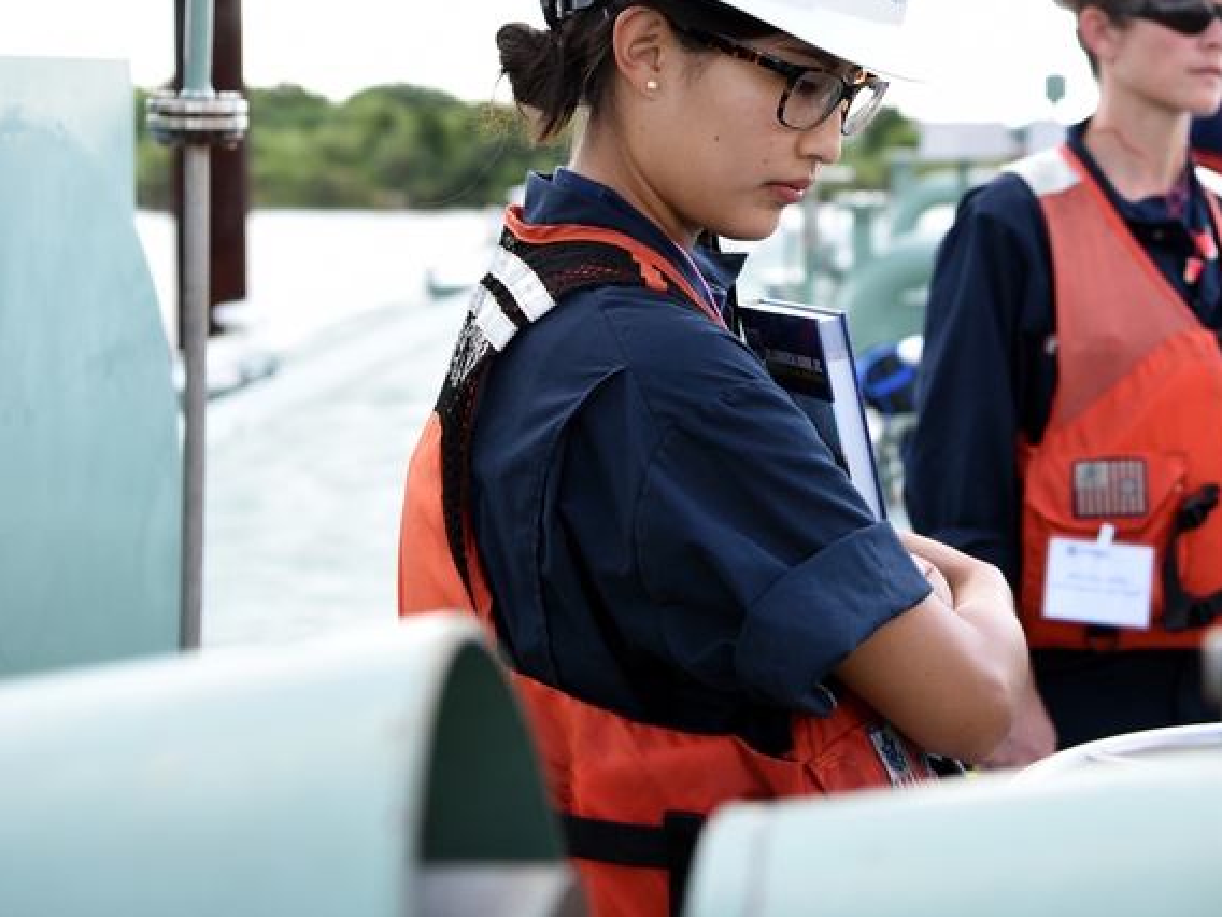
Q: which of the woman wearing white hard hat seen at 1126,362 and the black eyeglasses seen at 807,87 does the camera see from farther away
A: The woman wearing white hard hat.
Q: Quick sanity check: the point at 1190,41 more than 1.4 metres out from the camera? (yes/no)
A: Yes.
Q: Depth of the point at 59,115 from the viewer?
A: Approximately 2.43 metres.
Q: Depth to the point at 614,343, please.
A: Approximately 1.53 metres.
